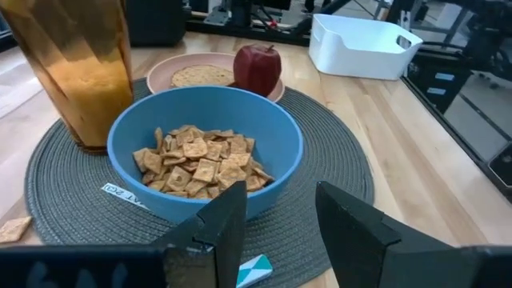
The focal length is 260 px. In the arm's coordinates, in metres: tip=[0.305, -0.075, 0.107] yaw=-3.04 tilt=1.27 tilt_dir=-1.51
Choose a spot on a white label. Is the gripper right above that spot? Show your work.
White label: at (113, 189)
Going straight down, the gripper lands: below the image
Offset right in the image ~ -0.130 m
Offset up in the image ~ 0.089 m
Image right, in the arm's axes = (cos(yaw), sin(yaw)) = (cos(-3.04), sin(-3.04)) = (-0.995, -0.101)
Image up, in the arm's axes = (-sin(yaw), cos(yaw)) = (0.101, -0.995)
Move = offset right * image right + offset up * image up = -0.130 * (-0.995, -0.101) + 0.089 * (0.101, -0.995) = (0.138, -0.075) m
Target = tip + move = (0.305, -0.075) + (0.138, -0.075) = (0.443, -0.150) m
Distance to move = sqrt(0.138**2 + (-0.075)**2) = 0.157 m
Lined up (within 0.02 m)? 0.157 >= 0.02, so no
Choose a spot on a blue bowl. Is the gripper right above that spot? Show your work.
Blue bowl: at (214, 107)
Going straight down, the gripper lands: below the image
Offset right in the image ~ -0.050 m
Offset up in the image ~ 0.165 m
Image right, in the arm's axes = (cos(yaw), sin(yaw)) = (cos(-3.04), sin(-3.04)) = (-0.995, -0.101)
Image up, in the arm's axes = (-sin(yaw), cos(yaw)) = (0.101, -0.995)
Move = offset right * image right + offset up * image up = -0.050 * (-0.995, -0.101) + 0.165 * (0.101, -0.995) = (0.066, -0.159) m
Target = tip + move = (0.305, -0.075) + (0.066, -0.159) = (0.371, -0.234) m
Distance to move = sqrt(0.066**2 + (-0.159)**2) = 0.172 m
Lined up (within 0.02 m)? 0.172 >= 0.02, so no
